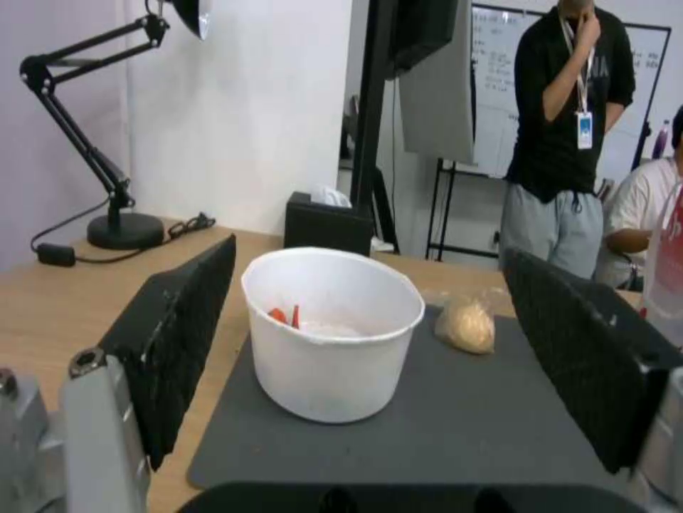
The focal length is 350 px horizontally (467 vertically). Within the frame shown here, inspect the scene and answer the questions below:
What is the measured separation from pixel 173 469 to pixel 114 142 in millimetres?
750

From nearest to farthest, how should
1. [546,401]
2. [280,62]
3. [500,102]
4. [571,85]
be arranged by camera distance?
[546,401] < [280,62] < [571,85] < [500,102]

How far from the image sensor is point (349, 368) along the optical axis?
0.36m

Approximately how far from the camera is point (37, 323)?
47.6cm

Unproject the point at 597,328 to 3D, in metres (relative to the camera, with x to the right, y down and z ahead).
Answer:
(0.064, 0.014, 0.086)

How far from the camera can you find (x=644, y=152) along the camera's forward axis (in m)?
2.80

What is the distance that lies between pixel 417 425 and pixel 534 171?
1432 millimetres

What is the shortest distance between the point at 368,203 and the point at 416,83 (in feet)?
3.50

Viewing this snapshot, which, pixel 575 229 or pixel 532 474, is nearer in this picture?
pixel 532 474

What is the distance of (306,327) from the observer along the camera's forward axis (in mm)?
534

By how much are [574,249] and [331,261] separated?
1.46 meters

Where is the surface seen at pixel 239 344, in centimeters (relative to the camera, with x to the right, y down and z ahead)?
(-14.9, 9.7, 50.5)

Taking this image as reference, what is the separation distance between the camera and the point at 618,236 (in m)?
1.78

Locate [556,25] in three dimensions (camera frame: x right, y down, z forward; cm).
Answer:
(92.3, -74.3, 147.0)

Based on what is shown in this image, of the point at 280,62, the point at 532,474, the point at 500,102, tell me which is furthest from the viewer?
the point at 500,102

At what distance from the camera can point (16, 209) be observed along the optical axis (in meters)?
0.89

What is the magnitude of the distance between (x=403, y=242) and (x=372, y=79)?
2117 millimetres

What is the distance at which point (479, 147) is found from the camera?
2.73m

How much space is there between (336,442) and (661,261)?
0.47m

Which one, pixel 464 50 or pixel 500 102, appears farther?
pixel 500 102

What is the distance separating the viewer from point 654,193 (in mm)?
1796

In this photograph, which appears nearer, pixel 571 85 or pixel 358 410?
pixel 358 410

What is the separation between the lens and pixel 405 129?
205.3 centimetres
